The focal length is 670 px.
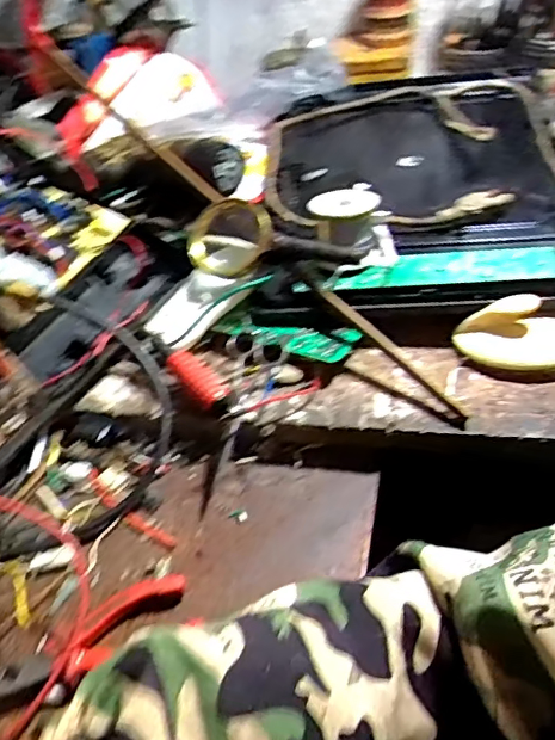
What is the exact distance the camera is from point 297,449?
50.6 cm

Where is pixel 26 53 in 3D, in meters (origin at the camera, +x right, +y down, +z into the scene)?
(-0.277, -0.349, 0.743)

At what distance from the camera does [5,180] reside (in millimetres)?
589

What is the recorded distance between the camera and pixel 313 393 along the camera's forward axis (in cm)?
50.8

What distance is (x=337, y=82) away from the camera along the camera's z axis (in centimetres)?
74.8

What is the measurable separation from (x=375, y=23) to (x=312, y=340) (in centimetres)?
50.1

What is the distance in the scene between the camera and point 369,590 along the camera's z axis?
13.23 inches

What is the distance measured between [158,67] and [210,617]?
65.3cm

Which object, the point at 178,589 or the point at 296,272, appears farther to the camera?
the point at 296,272

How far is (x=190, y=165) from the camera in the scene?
609 millimetres

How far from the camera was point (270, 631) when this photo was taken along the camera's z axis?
0.300 meters

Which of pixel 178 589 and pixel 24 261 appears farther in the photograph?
pixel 24 261

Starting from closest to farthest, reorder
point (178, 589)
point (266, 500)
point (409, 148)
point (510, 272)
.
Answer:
point (178, 589), point (266, 500), point (510, 272), point (409, 148)

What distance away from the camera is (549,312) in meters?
0.520

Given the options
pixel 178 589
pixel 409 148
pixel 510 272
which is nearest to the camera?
pixel 178 589

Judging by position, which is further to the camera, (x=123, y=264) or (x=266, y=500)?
(x=123, y=264)

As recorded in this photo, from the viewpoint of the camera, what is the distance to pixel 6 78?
2.596 feet

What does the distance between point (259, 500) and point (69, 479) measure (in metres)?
0.142

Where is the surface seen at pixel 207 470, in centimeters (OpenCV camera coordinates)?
(-5.3, 7.6, 50.1)

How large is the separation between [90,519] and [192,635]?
216 mm

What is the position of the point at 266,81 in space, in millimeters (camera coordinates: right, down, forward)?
(-12, -317, 749)

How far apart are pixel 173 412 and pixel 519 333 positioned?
0.273 metres

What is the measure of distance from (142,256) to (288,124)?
0.283 meters
